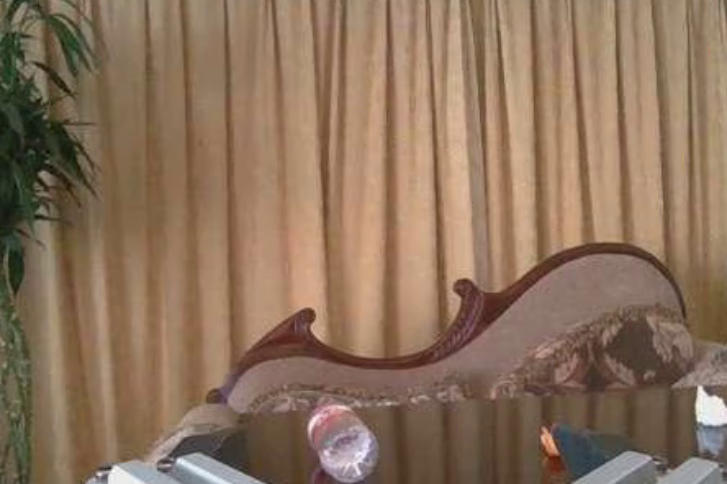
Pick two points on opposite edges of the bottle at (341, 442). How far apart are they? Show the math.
Real size: about 6.2 cm
Edges: (320, 462), (362, 424)
Apparent size = sqrt((362 - 320)^2 + (462 - 424)^2) = 57 px
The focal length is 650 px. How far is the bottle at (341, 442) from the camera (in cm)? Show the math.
Depth = focal length * real size / apparent size = 650 * 6.2 / 57 = 70.7 cm
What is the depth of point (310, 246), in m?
2.729
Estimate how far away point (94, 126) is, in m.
2.627
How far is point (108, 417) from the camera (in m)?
2.636
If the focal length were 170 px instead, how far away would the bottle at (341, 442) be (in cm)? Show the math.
Depth = focal length * real size / apparent size = 170 * 6.2 / 57 = 18.5 cm
